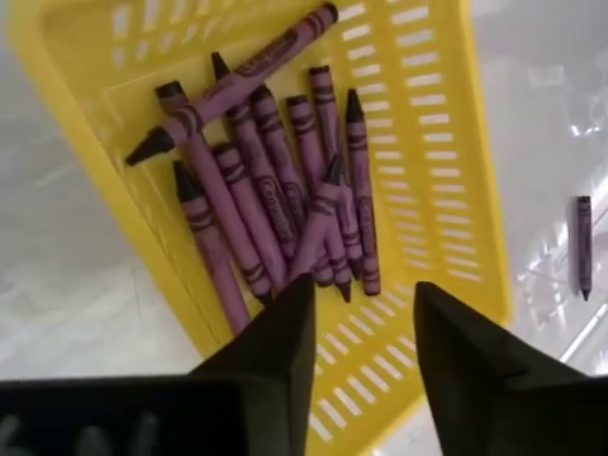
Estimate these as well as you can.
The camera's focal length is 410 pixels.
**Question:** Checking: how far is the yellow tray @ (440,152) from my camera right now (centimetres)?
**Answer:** Approximately 15.1 centimetres.

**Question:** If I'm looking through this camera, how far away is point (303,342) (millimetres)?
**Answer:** Maybe 71 millimetres.

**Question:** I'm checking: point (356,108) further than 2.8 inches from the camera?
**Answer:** Yes

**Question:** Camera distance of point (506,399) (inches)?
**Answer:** 2.5 inches, roughly.

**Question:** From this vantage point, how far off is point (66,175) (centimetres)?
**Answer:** 13.0 centimetres from the camera.

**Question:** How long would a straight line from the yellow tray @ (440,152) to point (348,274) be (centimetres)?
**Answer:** Straight line: 6.4 centimetres.

